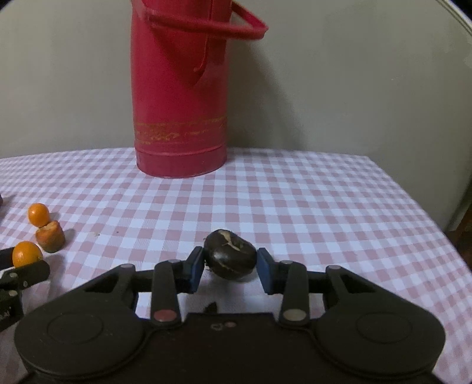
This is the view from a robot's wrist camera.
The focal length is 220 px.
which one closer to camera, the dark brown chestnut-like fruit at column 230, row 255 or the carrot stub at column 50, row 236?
The dark brown chestnut-like fruit.

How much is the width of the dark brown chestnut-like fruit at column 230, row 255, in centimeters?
4 centimeters.

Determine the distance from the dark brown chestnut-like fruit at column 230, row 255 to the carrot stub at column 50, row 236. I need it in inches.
7 inches.

